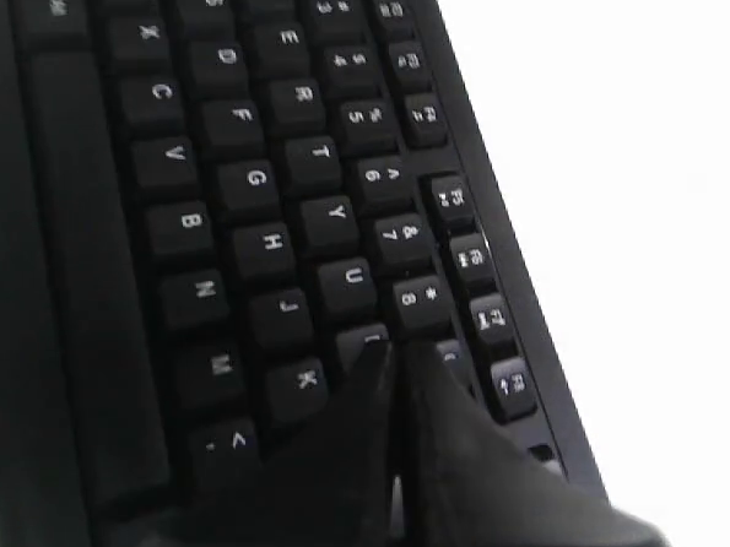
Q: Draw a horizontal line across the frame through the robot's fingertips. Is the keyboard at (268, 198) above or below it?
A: The keyboard at (268, 198) appears above the robot's fingertips in the frame.
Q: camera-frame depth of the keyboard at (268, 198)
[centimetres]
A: Relative to the camera, the keyboard at (268, 198) sits at a depth of 16.3 cm.
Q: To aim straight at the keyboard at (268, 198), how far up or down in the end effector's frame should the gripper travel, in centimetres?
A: In the gripper frame, the keyboard at (268, 198)'s up/down displacement from the approach line is 2.9 cm up.
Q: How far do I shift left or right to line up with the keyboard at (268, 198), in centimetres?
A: In the left-right direction, the keyboard at (268, 198) is displaced from the claw by 3.4 cm left.
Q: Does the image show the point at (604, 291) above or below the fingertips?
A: The point at (604, 291) appears above the fingertips in the image.
